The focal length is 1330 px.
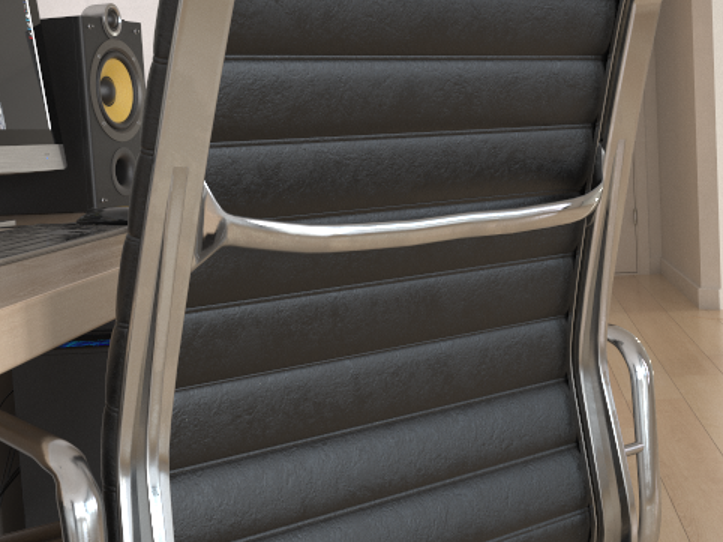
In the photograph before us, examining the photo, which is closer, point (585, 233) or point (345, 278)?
point (345, 278)

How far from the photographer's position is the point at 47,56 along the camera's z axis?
7.44ft

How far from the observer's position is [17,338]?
36.0 inches

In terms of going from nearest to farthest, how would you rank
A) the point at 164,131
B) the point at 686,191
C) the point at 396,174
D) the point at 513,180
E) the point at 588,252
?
1. the point at 164,131
2. the point at 396,174
3. the point at 513,180
4. the point at 588,252
5. the point at 686,191

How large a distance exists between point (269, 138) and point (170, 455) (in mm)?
228

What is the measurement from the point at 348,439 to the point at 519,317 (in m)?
0.20

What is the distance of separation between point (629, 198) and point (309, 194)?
673 cm

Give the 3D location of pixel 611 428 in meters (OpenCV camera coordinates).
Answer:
(0.22, 0.14, 1.17)

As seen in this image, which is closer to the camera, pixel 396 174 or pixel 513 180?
pixel 396 174

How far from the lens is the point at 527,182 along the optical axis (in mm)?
1076

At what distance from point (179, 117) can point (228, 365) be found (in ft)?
0.64

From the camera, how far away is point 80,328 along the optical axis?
104cm

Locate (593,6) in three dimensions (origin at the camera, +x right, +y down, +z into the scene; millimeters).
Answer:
(185, -210, 1049)

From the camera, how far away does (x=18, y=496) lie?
251 centimetres

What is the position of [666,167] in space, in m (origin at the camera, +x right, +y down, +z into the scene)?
(1.64, -0.56, 7.07)

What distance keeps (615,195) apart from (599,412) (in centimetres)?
20

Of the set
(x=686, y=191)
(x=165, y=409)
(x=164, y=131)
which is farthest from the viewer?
(x=686, y=191)

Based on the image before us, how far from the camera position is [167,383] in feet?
2.93

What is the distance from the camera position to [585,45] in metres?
1.06

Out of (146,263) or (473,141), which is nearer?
(146,263)

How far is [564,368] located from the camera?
117 centimetres

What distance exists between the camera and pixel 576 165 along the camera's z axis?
111 cm

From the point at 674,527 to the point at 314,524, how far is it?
6.34 feet
